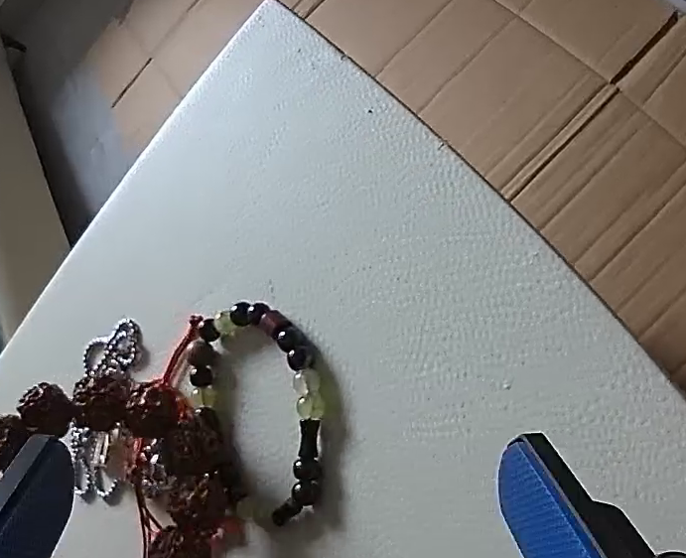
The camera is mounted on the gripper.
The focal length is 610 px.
How far does the spot at pixel [480, 348] lie from the point of view of this shot (inches)?
6.1

How far does the spot at pixel [140, 550] lie from the point of view of this shot (inches)?
8.1

How far does the spot at pixel [601, 366] lie from the point of view of this shot (inches)?
5.4

